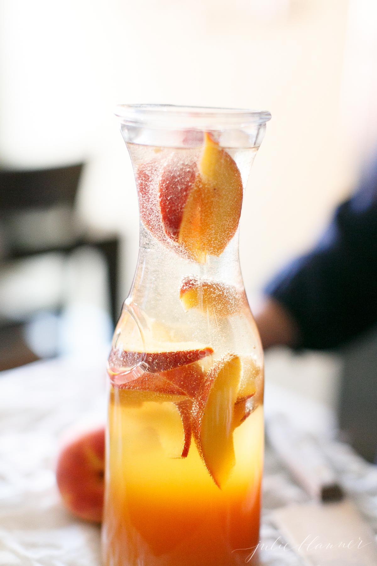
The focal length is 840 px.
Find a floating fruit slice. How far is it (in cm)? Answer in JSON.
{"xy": [217, 417], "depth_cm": 47.0}
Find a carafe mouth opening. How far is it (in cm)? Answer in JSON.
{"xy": [190, 124], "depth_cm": 44.8}
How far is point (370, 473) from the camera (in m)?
0.607
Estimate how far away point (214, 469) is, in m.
0.469
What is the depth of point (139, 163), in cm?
47.0
